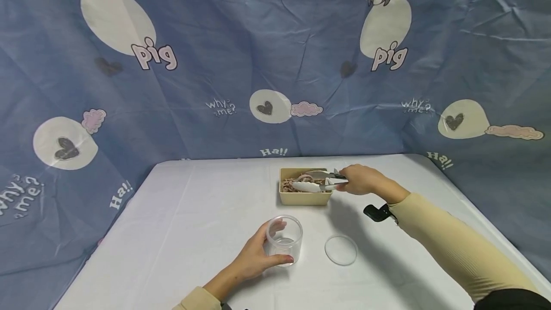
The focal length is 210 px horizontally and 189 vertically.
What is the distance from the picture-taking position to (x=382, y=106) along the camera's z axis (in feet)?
2.134

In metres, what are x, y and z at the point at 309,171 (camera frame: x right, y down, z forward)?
(0.084, 0.055, 0.605)

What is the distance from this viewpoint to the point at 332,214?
569 millimetres

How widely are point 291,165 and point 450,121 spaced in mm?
490

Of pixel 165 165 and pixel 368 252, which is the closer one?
pixel 368 252

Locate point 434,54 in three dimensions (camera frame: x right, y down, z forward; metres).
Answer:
(0.406, -0.294, 0.545)

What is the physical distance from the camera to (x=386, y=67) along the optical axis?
575 millimetres

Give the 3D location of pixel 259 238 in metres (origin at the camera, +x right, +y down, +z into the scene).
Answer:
(-0.043, 0.190, 0.420)

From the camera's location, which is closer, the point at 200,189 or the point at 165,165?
the point at 200,189

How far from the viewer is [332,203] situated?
1.960ft

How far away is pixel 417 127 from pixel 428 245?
0.493 meters

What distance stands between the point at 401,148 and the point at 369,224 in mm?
387

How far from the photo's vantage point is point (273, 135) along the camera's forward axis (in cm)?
68.0

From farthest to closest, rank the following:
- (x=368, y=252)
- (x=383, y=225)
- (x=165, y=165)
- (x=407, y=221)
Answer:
(x=165, y=165) > (x=383, y=225) > (x=368, y=252) > (x=407, y=221)

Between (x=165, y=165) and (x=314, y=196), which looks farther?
(x=165, y=165)

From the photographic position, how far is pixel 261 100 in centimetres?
57.9

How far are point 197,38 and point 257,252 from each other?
20.67 inches

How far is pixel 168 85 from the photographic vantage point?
1.824ft

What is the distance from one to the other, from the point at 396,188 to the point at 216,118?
1.710ft

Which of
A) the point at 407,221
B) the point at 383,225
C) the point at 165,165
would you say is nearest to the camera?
the point at 407,221

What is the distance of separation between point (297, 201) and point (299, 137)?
9.00 inches

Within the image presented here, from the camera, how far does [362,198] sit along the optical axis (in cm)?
61.2

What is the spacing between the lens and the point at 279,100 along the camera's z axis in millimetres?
574
